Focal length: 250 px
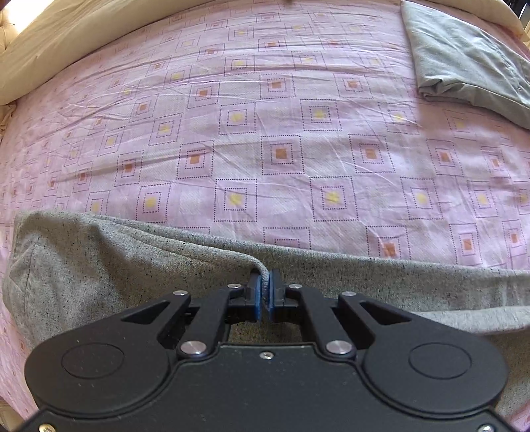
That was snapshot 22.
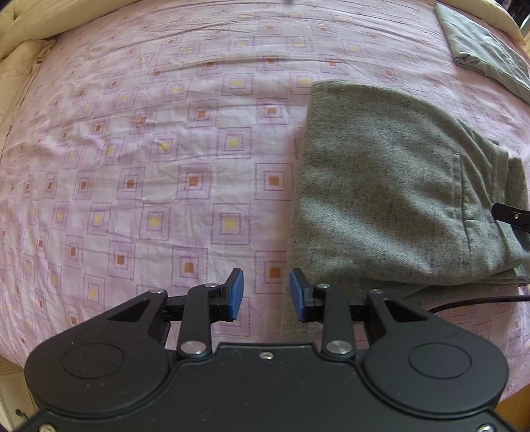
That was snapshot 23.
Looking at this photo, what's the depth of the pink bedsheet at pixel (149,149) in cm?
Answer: 26.2 cm
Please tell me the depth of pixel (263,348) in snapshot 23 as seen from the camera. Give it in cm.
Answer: 6.2 cm
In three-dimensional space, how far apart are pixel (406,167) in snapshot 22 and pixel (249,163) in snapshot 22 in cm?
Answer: 14.5 cm
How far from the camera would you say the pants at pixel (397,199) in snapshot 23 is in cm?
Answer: 19.0 cm
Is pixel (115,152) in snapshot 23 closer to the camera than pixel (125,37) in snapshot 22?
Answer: yes
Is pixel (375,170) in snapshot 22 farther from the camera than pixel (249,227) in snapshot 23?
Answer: no
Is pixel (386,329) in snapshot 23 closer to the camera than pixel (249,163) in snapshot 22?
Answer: yes
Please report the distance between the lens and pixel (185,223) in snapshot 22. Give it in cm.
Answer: 20.9 cm
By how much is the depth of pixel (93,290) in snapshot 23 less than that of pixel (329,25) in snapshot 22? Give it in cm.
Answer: 4.1 cm
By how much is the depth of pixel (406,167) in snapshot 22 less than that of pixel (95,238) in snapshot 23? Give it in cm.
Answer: 4.3 cm
